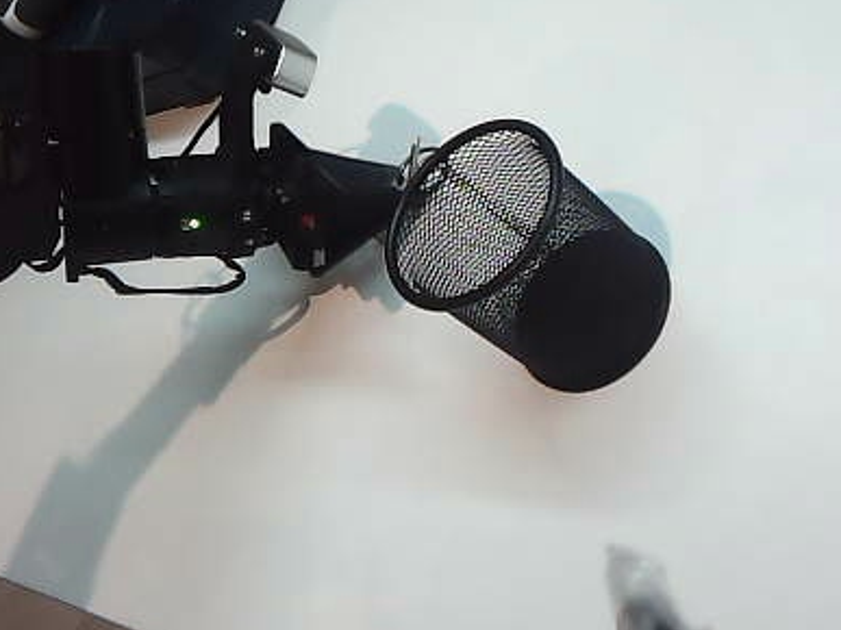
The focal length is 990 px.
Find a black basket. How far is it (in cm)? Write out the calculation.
Pixel: (498, 242)
Edges: (426, 163), (623, 372)
Span in the image = √((623 - 426)² + (372 - 163)²) = 287 px
Actual span ≈ 12.7 cm
Depth = focal length · actual span / span in the image = 990 · 12.7 / 287 = 43.8 cm
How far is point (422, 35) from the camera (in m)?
0.688
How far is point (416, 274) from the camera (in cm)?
43.5
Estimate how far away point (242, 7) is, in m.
0.830
